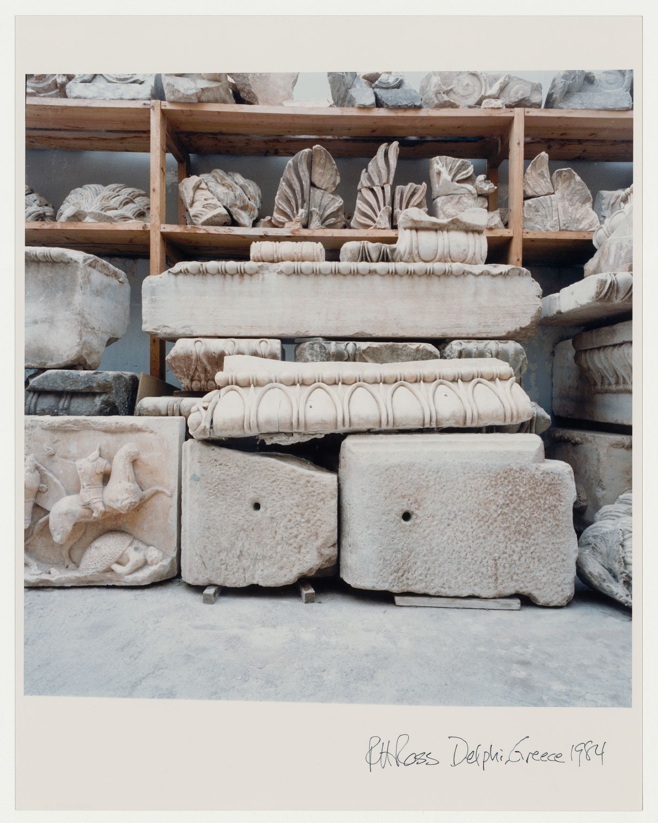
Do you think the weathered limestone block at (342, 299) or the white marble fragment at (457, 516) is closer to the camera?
It's the white marble fragment.
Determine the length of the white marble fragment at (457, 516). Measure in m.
Roughly 0.61 m.
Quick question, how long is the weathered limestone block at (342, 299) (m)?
Probably 1.36 m.
